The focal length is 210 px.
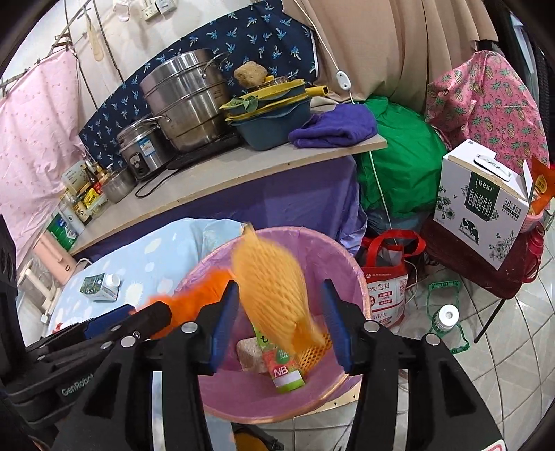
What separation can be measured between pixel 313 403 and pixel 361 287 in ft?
0.381

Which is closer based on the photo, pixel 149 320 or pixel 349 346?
pixel 349 346

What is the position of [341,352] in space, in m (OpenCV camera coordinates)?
(0.024, 0.046, 0.072)

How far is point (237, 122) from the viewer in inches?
18.32

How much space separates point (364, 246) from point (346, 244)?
0.076m

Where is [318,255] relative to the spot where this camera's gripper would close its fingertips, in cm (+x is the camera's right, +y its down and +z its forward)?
(5.0, -0.7, 15.0)

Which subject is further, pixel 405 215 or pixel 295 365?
pixel 405 215

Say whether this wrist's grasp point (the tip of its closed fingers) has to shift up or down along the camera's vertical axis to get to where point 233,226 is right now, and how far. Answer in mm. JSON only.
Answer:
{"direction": "up", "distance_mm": 52}

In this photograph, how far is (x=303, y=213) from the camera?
0.623 metres

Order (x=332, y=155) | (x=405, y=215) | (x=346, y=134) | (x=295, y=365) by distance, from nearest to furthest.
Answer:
(x=295, y=365) < (x=346, y=134) < (x=332, y=155) < (x=405, y=215)

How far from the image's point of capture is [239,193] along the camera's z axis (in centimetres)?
57.7

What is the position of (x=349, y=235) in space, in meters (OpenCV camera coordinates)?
(0.225, 0.007, 0.660)

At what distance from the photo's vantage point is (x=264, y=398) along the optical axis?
20.3cm

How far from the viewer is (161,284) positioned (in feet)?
1.074

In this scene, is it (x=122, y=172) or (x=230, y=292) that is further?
(x=122, y=172)

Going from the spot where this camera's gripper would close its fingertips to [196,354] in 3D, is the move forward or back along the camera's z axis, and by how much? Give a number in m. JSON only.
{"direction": "back", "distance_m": 0.064}

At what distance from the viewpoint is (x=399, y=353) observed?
0.205ft

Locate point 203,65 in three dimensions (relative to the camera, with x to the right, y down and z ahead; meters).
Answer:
(-0.224, -0.501, 0.465)

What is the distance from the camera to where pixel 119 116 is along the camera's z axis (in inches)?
31.43

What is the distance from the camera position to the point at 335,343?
3.17 inches

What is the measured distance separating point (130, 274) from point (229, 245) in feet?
0.847

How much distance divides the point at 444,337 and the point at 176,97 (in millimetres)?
980

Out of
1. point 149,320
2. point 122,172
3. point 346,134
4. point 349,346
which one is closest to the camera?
point 349,346

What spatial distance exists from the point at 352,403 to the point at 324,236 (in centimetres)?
32.6

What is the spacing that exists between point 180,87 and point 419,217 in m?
0.831

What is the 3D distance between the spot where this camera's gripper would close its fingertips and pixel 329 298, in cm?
3.8

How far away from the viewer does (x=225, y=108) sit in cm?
45.0
